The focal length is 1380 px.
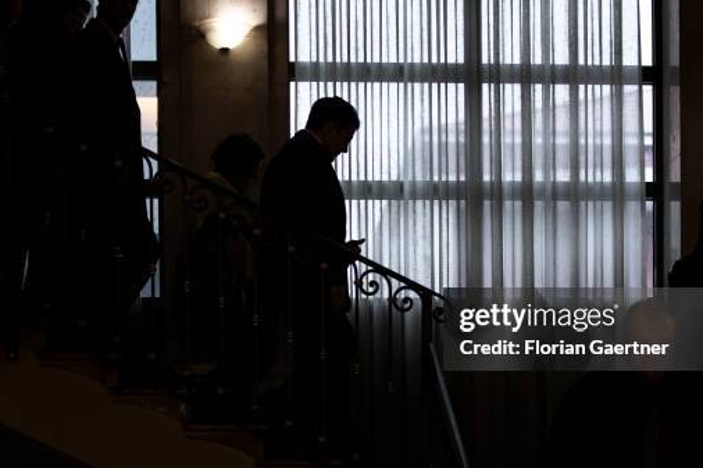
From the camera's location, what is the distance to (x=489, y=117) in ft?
32.9

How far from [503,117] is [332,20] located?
1.42m

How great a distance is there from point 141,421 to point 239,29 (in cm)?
415

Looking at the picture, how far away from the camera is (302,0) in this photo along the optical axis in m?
9.89

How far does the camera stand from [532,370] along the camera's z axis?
9986mm

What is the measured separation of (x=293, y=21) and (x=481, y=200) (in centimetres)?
187

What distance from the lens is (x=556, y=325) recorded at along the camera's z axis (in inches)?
397

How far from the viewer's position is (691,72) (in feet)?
33.1

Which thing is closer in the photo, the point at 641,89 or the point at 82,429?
the point at 82,429

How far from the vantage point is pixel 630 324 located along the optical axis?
6.29 metres

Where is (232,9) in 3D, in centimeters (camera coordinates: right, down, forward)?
(-83, -157, 966)

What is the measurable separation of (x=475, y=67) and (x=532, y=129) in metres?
0.62

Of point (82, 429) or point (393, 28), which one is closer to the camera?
point (82, 429)

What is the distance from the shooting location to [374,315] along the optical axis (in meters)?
9.83

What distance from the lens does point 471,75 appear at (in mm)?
9984

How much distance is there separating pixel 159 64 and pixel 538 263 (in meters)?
3.07

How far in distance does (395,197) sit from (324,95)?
891mm

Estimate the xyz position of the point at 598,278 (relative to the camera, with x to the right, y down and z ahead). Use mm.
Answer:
(1797, 324, 10067)

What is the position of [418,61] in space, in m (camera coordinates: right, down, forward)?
(0.48, -1.24, 9.95)

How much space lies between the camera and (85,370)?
20.0ft

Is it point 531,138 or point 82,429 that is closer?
point 82,429
